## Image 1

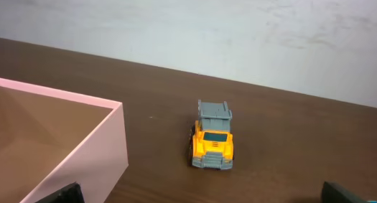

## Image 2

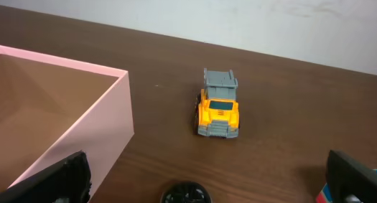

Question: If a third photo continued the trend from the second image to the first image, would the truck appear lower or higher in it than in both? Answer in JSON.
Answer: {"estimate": "lower"}

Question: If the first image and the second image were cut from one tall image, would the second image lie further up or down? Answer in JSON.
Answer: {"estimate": "down"}

